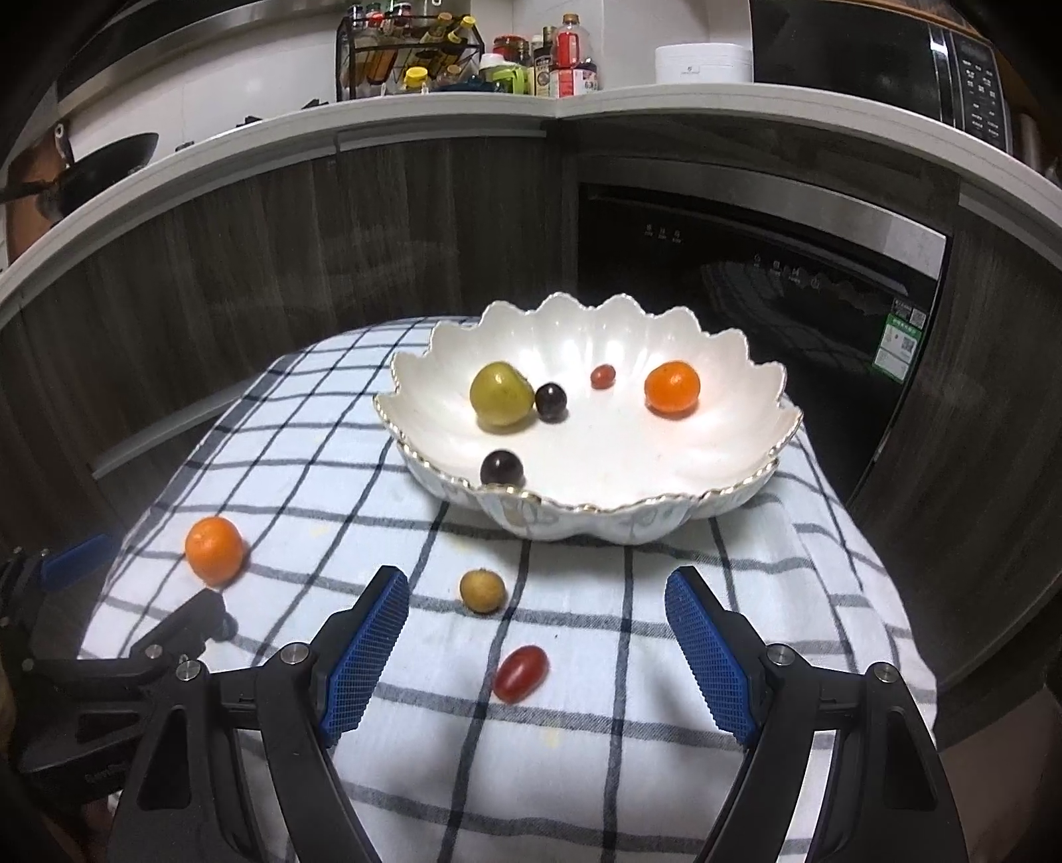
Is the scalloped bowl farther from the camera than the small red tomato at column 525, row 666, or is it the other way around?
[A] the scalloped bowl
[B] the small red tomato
[A]
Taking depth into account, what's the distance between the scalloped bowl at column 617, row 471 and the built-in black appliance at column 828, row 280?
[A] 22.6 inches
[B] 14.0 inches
[B]
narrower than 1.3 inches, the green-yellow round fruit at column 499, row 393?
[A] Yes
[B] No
[B]
